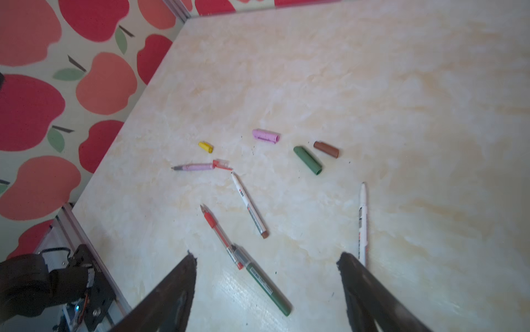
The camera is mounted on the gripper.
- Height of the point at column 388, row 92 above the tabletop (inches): 0.0
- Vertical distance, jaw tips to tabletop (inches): 7.5
